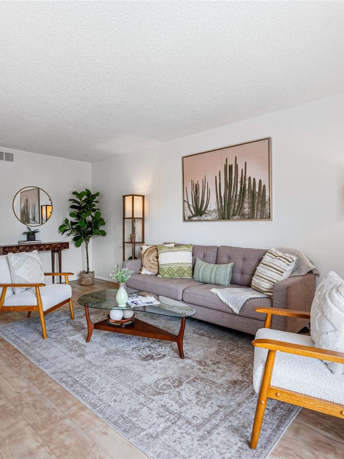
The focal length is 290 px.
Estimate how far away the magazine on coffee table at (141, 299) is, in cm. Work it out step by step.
Endpoints: (127, 304), (159, 301)
Real span ≈ 32.6 cm
Span in pixels = √((159 - 127)² + (304 - 301)²) = 32 px
Depth = focal length × real span / span in pixels = 290 × 32.6 / 32 = 295.4 cm
